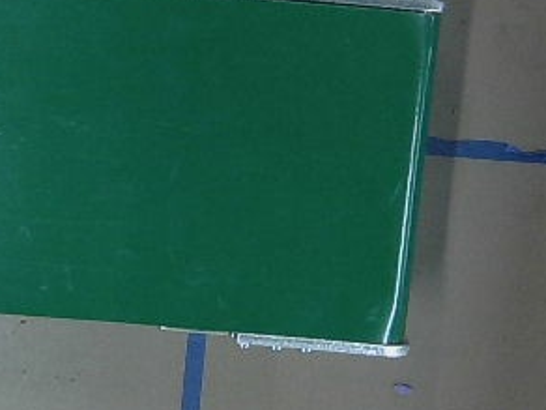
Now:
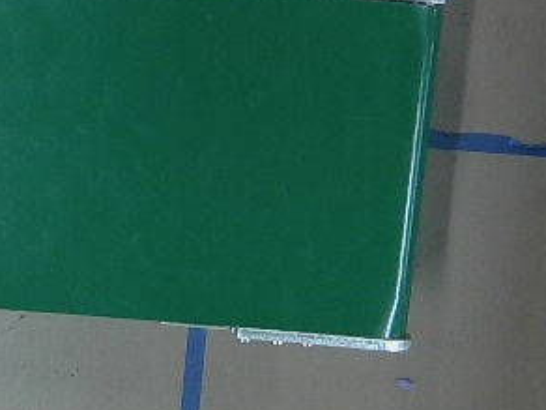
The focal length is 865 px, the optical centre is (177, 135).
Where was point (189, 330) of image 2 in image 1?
[189, 335]
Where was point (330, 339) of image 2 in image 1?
[328, 345]
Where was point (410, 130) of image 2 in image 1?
[408, 137]
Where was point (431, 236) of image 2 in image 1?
[429, 242]
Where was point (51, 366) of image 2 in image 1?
[51, 371]
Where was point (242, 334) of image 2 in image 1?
[241, 339]
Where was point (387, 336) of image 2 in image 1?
[386, 341]
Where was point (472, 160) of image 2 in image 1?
[469, 167]
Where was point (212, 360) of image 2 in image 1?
[211, 365]
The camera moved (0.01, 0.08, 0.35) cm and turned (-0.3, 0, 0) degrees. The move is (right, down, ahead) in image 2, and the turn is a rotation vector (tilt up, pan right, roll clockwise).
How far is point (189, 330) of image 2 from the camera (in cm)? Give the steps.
Match in image 1: (189, 335)
Lens distortion: small
With the camera's turn undone = (189, 335) rotated by (0.3, 0, 0) degrees = (189, 330)
Parallax in x = 189 - 189 = 0 px, too small to triangulate
Estimated depth ≈ 45.7 cm
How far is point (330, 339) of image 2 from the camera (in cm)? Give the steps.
Match in image 1: (328, 345)
Lens distortion: small
With the camera's turn undone = (328, 345) rotated by (0.3, 0, 0) degrees = (328, 340)
Parallax in x = 328 - 330 = -2 px, too small to triangulate
Estimated depth ≈ 40.2 cm
